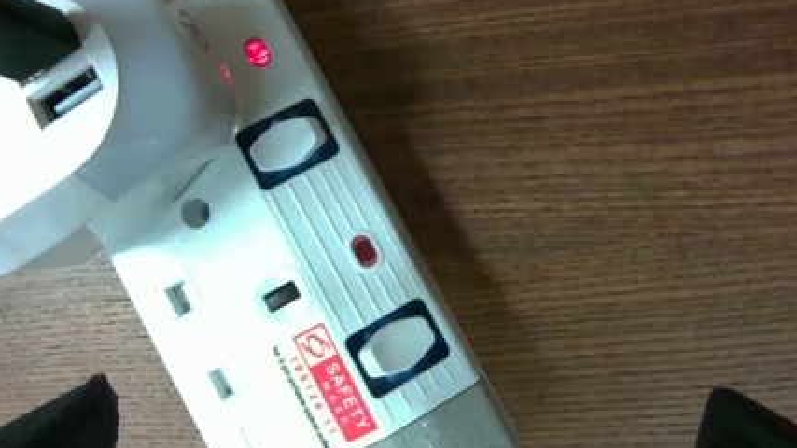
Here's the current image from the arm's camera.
To bring the fingertips to the white plug adapter located at (38, 159), the gripper must move 0.069 meters left, 0.031 meters up and 0.032 meters forward.
